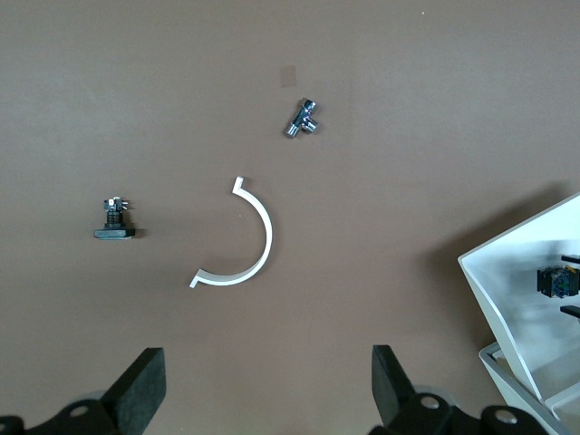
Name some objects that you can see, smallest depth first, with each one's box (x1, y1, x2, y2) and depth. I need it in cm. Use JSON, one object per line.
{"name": "black electronic component", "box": [536, 266, 580, 298], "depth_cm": 50.1}
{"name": "chrome metal pipe fitting", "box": [285, 98, 318, 138], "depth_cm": 51.9}
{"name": "black electronic component", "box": [93, 197, 136, 240], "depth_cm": 54.1}
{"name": "white plastic bin", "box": [459, 194, 580, 433], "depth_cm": 55.1}
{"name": "white curved plastic part", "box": [189, 177, 273, 288], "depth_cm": 56.8}
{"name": "white plastic bin", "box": [479, 343, 572, 435], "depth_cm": 59.6}

